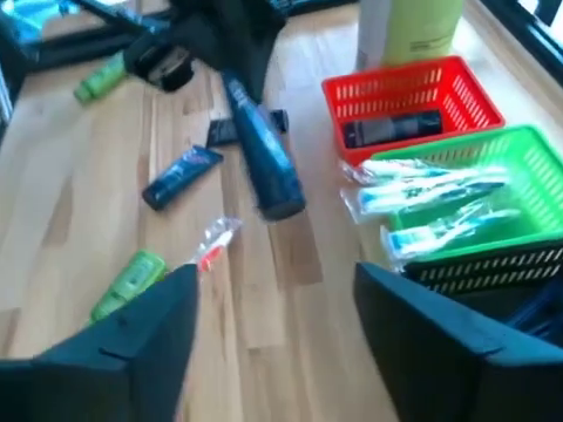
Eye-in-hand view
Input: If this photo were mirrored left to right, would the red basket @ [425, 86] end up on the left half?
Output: Yes.
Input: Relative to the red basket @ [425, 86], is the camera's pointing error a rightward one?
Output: No.
